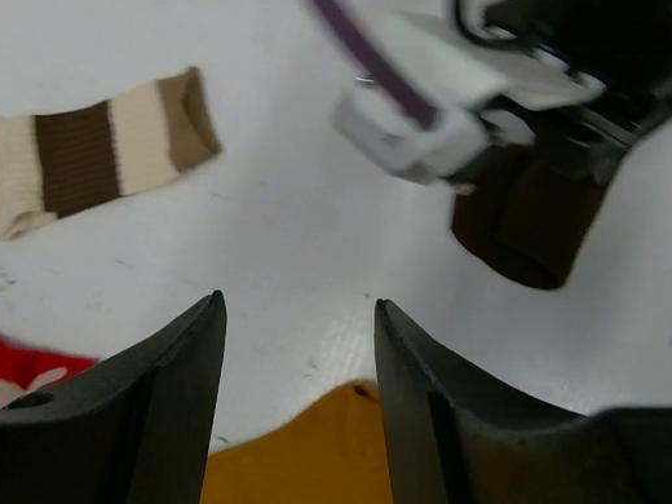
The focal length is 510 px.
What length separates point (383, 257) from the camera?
32.9 centimetres

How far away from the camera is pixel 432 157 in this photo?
0.151 m

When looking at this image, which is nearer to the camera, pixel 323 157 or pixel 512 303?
pixel 512 303

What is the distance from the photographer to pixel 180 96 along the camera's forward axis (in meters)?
0.357

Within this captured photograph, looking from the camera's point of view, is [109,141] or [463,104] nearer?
[463,104]

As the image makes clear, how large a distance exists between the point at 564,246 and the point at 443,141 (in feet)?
0.541

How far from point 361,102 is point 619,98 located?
0.087 metres

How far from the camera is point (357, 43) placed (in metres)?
0.120

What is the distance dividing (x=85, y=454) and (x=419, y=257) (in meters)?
0.278

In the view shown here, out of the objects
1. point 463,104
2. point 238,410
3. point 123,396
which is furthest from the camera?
point 238,410

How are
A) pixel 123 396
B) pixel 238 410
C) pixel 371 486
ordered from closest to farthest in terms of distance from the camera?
pixel 123 396 → pixel 371 486 → pixel 238 410

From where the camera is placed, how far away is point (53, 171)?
0.376m

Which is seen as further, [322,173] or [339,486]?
[322,173]

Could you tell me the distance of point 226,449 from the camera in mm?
330

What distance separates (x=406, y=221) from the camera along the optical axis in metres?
0.330

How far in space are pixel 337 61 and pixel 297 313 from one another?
0.581 feet

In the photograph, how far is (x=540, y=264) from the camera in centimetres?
28.2

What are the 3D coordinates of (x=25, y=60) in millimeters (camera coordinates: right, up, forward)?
(-257, 159, 405)

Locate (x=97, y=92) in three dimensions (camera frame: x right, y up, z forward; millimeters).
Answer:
(-187, 125, 388)

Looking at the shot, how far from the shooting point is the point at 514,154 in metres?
0.306

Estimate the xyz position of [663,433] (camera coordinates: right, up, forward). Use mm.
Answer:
(21, -12, 34)

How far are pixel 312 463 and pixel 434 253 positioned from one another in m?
0.151

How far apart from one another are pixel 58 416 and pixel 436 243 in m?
0.281
